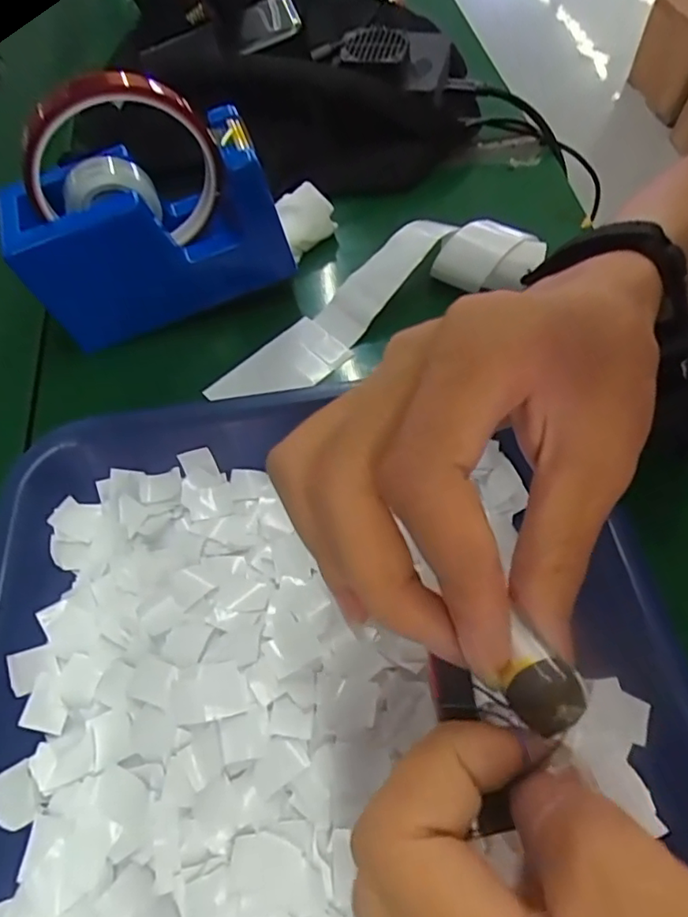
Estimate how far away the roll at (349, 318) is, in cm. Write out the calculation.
Edges: (203, 394), (534, 235)
True size ≈ 20.6 cm
Apparent size = √((534 − 203)² + (394 − 235)²) = 367 px
Focal length ≈ 580 px
Distance from the camera = focal length × true size ÷ apparent size = 580 × 20.6 ÷ 367 = 32.6 cm
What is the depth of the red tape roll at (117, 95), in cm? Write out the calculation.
Edges: (22, 162), (221, 162)
True size ≈ 9.4 cm
Apparent size = 221 − 22 = 199 px
Distance from the camera = focal length × true size ÷ apparent size = 580 × 9.4 ÷ 199 = 27.4 cm
